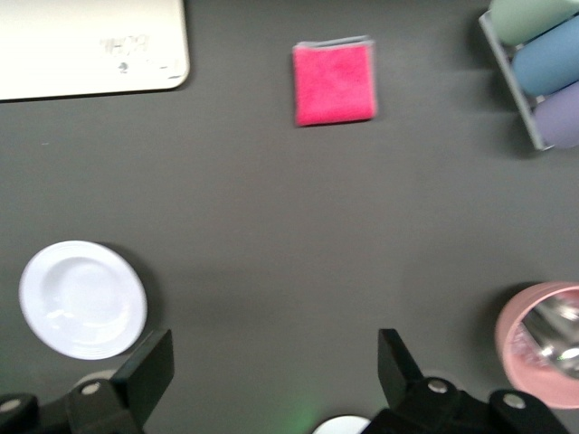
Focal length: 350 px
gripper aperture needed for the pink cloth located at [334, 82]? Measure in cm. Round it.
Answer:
approximately 12 cm
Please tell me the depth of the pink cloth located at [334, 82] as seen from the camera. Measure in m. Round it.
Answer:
approximately 0.52 m
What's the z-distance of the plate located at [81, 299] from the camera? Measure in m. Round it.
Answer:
approximately 0.63 m
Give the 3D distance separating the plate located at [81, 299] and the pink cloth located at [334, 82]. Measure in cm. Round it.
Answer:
approximately 58 cm
